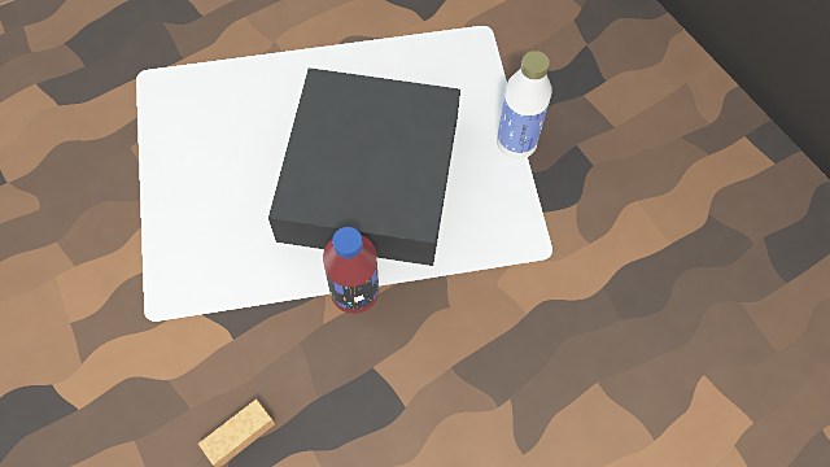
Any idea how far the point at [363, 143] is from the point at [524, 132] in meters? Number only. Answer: 0.196
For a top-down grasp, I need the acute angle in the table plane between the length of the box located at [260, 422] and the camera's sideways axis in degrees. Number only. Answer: 40
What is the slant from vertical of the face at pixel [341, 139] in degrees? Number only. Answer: 90
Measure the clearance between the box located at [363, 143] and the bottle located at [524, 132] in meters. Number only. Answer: 0.054
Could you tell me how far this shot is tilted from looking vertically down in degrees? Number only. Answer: 26
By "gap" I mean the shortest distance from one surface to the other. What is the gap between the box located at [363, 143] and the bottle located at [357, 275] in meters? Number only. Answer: 0.017
